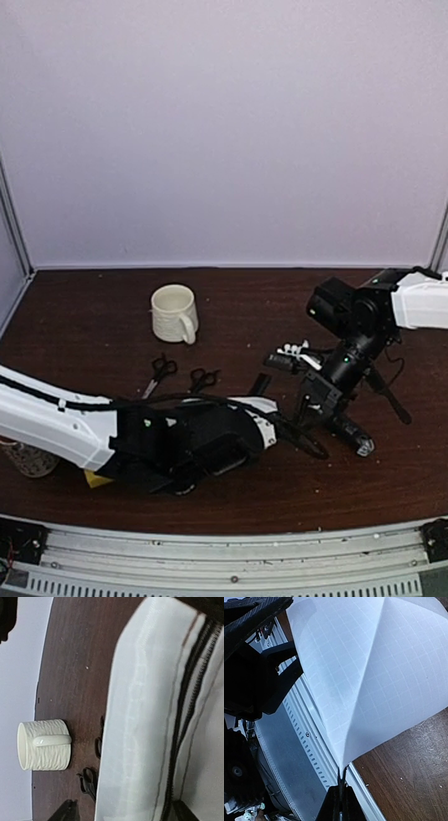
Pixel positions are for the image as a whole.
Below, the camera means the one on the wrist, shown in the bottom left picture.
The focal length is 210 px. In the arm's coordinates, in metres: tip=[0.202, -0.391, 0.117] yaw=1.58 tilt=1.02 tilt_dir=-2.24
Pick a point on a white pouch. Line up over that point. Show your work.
White pouch: at (147, 733)
Spot straight below the gripper: (123, 811)
Offset right in the image ≈ 0.026 m
Offset up in the image ≈ 0.039 m
Image right, in the arm's axes = (cos(yaw), sin(yaw)) = (cos(1.58), sin(1.58)) = (-0.009, 1.000)
Image up, in the arm's axes = (-sin(yaw), cos(yaw)) = (-1.000, -0.009)
Move = offset right * image right + offset up * image up = 0.026 * (-0.009, 1.000) + 0.039 * (-1.000, -0.009) = (-0.039, 0.026) m
Target = tip + move = (0.202, -0.391) + (-0.039, 0.026) = (0.163, -0.365) m
Length of the move = sqrt((-0.039)^2 + 0.026^2) = 0.047 m
Lined up to begin with (within 0.02 m)? 0.047 >= 0.02, so no
